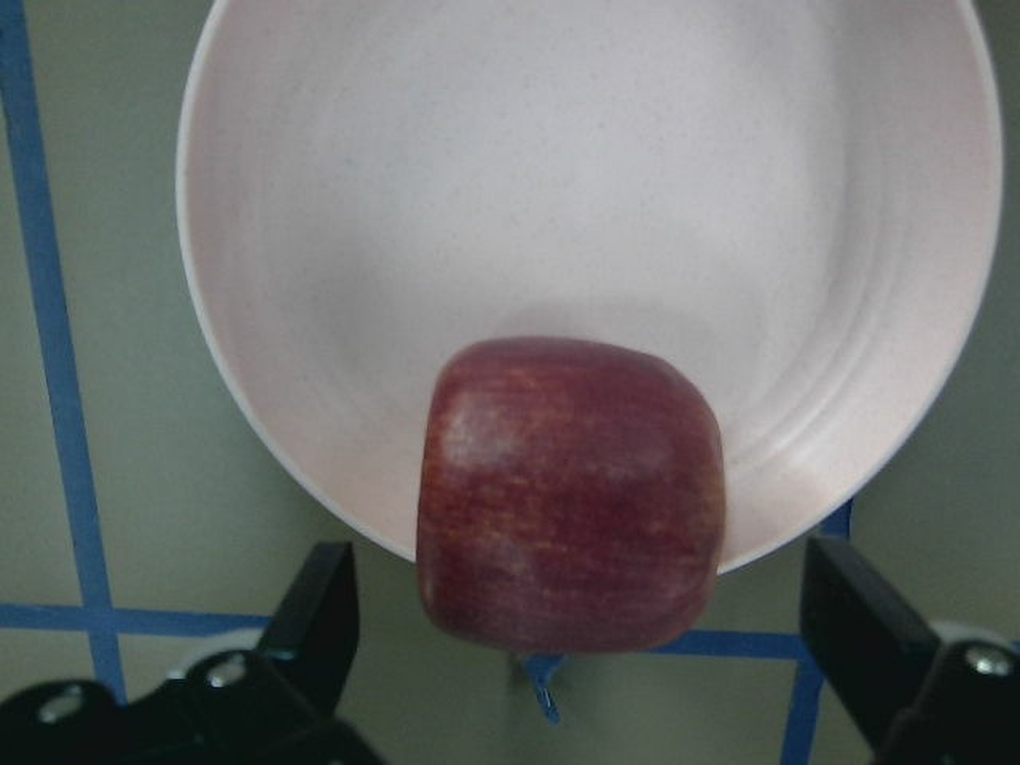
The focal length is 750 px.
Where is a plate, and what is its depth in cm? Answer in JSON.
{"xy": [745, 192], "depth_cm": 19.8}
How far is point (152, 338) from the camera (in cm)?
21.8
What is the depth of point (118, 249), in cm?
21.0
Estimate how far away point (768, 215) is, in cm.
20.0
